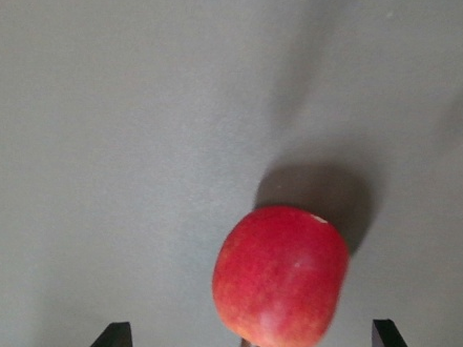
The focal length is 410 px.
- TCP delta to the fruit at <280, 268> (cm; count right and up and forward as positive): [1.2, 1.6, 2.7]
